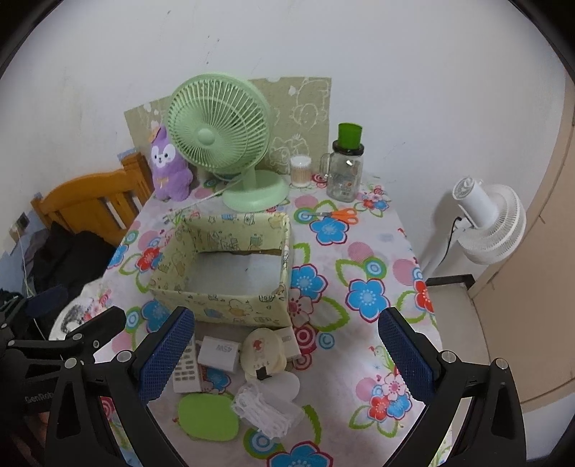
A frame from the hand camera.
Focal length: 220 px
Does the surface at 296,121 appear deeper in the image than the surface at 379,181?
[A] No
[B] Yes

A

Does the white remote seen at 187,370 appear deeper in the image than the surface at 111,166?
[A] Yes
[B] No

B

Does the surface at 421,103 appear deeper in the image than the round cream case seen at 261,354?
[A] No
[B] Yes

B

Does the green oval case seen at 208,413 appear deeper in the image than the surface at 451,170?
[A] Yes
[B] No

B

